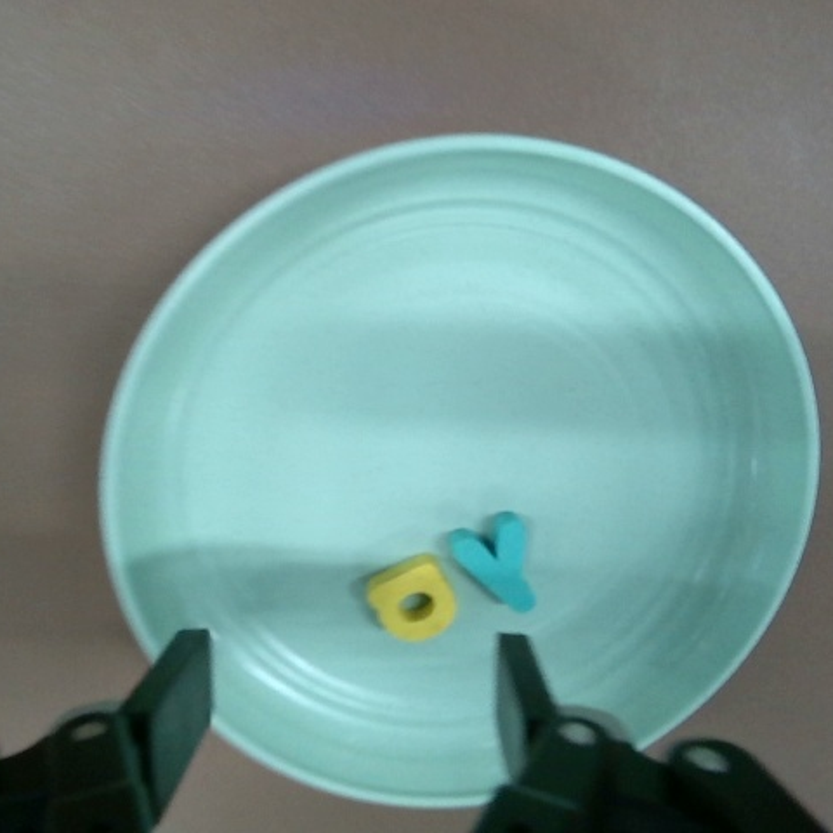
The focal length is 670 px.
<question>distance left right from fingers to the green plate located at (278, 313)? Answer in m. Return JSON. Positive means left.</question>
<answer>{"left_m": 0.022}</answer>
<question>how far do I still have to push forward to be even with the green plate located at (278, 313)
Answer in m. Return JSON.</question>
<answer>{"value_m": 0.030}</answer>
